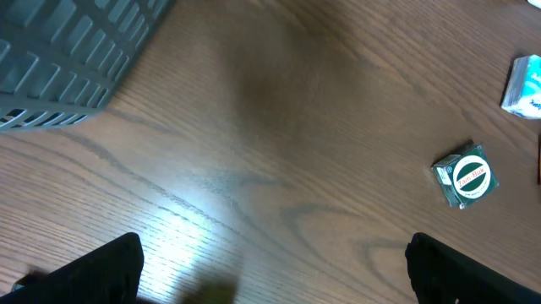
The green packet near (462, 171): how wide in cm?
6.7
